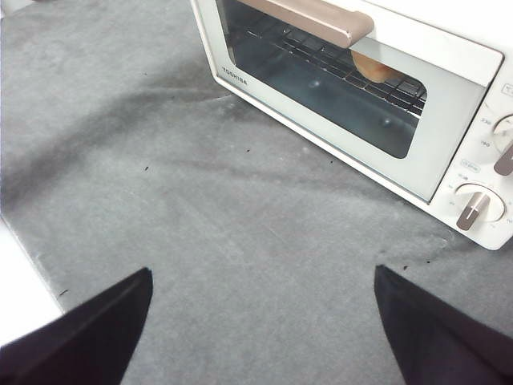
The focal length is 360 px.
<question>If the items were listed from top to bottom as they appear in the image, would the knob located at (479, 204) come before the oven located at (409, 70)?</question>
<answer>no</answer>
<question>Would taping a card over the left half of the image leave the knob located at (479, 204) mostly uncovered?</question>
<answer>yes</answer>
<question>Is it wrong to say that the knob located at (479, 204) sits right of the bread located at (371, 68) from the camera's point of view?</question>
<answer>no</answer>
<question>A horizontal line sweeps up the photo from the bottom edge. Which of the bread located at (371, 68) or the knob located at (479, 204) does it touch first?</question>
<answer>the knob</answer>
